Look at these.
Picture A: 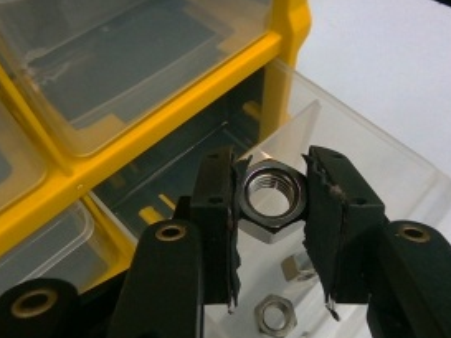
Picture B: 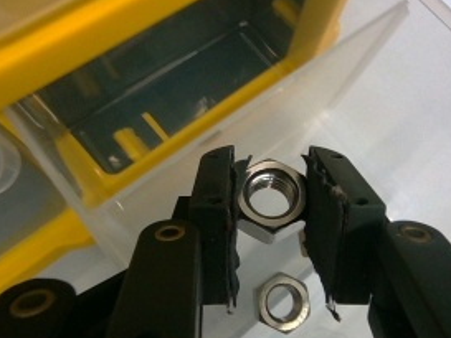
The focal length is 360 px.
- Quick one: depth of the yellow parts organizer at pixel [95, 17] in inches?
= 3.1
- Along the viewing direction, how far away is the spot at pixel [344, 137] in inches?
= 8.0
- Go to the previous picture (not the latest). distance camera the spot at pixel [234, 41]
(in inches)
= 6.7
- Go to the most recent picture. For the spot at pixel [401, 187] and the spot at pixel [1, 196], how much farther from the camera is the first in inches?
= 3.0
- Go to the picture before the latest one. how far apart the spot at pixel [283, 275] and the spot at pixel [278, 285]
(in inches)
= 0.3
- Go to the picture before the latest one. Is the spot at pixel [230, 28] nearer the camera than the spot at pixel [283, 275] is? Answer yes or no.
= yes
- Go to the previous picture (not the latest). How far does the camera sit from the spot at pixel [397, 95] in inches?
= 12.7
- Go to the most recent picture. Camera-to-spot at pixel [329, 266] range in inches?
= 3.2
